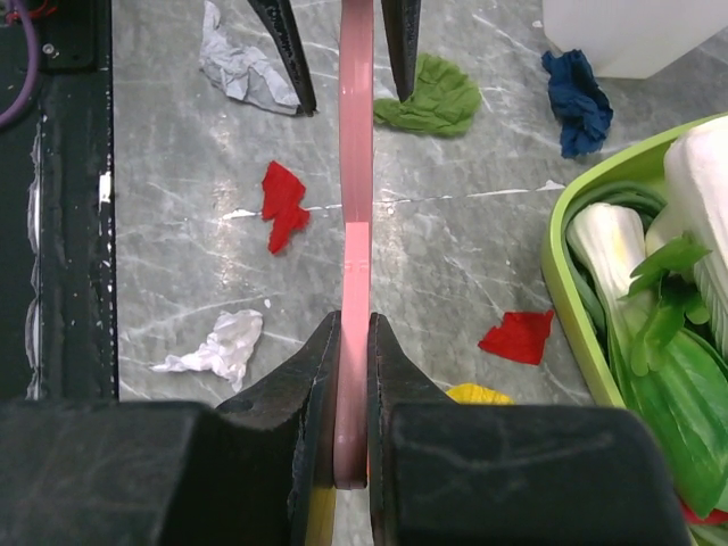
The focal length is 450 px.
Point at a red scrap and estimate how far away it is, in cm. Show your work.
Position in the image: (519, 338)
Edge pixels: (507, 358), (523, 312)
Span in the image = √((523 − 507)² + (358 − 312)²) = 49 px
Physical span ≈ 4.5 cm
Distance from the camera = focal length × physical span ÷ span in the image = 450 × 4.5 ÷ 49 = 41.3 cm
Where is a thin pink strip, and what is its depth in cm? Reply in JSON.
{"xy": [353, 150], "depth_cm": 13.9}
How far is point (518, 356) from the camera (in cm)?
41.0
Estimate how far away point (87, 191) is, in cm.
41.0
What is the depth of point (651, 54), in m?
0.41
